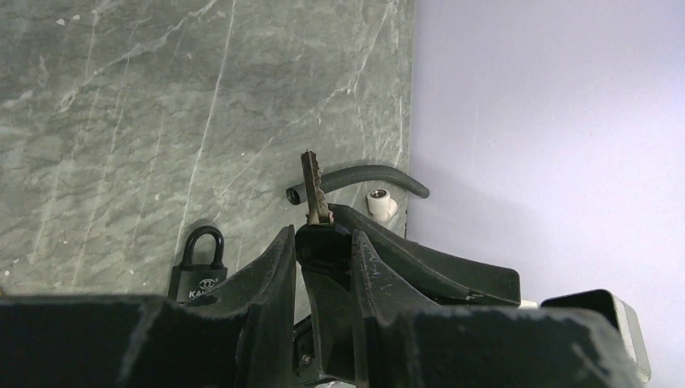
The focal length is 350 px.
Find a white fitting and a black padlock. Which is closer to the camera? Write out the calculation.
White fitting: at (381, 204), depth ≈ 57.5 cm
Black padlock: at (195, 278), depth ≈ 32.8 cm
Compare the depths: 32.8 < 57.5
Answer: black padlock
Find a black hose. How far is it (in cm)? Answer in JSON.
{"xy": [358, 174], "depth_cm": 52.2}
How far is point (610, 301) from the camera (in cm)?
19.3
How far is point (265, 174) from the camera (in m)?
0.406
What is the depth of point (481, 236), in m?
0.686
